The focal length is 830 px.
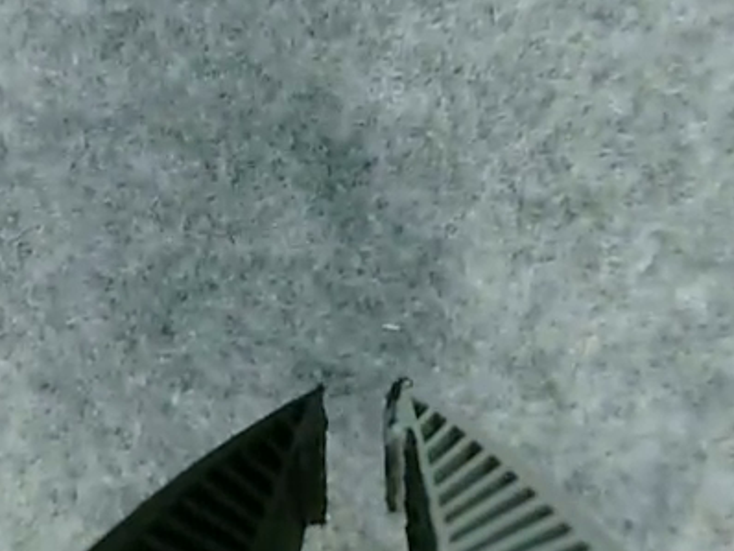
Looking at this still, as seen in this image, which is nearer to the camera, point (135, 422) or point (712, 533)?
point (712, 533)

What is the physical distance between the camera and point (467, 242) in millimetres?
137

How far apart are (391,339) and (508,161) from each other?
0.115ft

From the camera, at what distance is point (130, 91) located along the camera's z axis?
0.493 ft

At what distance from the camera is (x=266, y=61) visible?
14.5 centimetres

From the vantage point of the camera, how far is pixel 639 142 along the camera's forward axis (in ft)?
0.430

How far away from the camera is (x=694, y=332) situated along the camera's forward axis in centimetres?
12.8

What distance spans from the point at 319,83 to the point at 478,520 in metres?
0.080

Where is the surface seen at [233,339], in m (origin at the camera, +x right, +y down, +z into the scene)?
(-0.023, 0.011, 0.145)

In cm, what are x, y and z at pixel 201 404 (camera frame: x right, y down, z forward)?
(-2.9, 2.3, 14.6)

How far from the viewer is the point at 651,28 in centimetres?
13.1

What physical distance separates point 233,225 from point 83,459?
0.165 ft

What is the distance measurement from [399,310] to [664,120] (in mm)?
51

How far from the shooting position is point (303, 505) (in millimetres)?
118

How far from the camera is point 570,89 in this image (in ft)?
0.439

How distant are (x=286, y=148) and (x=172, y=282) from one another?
31 mm

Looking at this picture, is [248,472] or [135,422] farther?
[135,422]

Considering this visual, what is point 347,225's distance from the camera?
0.463 ft

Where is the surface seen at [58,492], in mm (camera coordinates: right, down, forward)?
(-56, 39, 151)

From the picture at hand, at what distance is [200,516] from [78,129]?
0.271 feet

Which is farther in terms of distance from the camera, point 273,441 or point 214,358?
point 214,358
